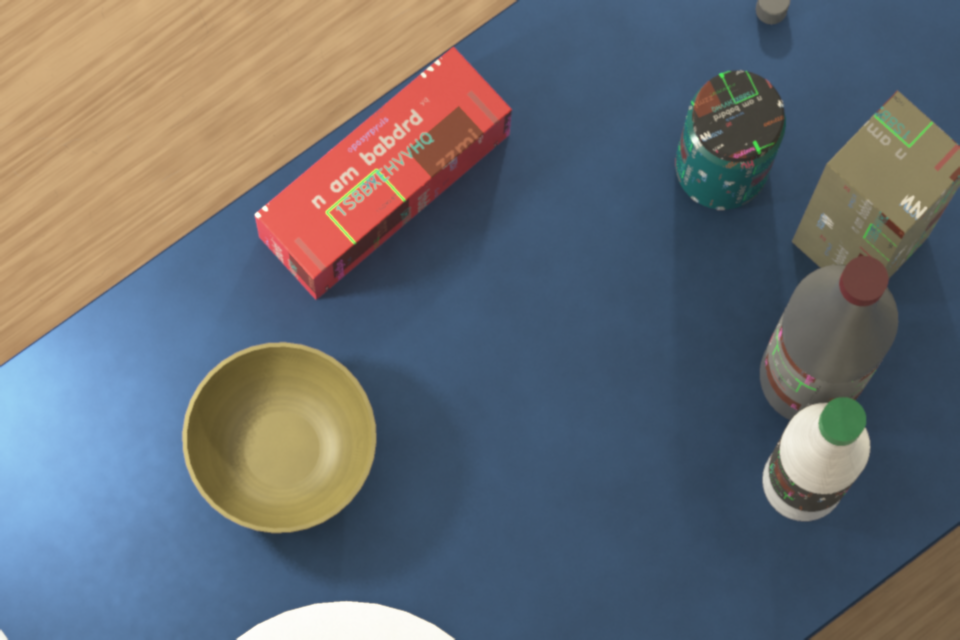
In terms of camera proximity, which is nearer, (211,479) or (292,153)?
(211,479)

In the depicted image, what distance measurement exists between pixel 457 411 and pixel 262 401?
14.4 centimetres

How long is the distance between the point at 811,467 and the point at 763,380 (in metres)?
0.169

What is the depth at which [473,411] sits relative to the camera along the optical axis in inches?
94.34

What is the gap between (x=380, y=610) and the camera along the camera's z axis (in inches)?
92.15

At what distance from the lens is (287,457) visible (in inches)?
93.78

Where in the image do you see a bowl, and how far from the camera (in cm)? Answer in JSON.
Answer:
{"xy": [279, 437], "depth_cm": 238.5}

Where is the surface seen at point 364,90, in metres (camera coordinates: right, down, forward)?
(-0.110, -0.219, 3.107)

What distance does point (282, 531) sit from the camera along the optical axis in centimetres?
232.3

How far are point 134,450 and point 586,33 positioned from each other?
1.523 ft

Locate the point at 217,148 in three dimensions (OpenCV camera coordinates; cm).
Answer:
(-25.0, -16.3, 309.1)

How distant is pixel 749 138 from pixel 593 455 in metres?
0.267

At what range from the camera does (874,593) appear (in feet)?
9.865

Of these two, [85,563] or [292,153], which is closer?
[85,563]

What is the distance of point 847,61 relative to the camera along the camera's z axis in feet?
8.079

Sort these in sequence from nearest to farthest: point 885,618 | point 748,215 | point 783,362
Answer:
1. point 783,362
2. point 748,215
3. point 885,618

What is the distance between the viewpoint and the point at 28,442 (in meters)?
2.385

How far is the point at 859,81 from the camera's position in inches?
96.81

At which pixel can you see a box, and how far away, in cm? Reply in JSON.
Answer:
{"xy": [384, 173], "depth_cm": 236.7}
